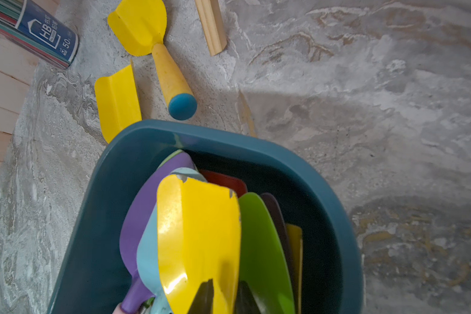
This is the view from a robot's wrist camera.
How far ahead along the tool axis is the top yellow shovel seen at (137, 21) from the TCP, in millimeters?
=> Approx. 245 mm.
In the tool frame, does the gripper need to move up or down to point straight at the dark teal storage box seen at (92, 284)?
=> It's down in the gripper's frame.
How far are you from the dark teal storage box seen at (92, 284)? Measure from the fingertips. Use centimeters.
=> It's 12.4 cm.
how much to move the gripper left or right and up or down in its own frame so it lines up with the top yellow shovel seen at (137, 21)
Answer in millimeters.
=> You'd move 112 mm left and 136 mm up.
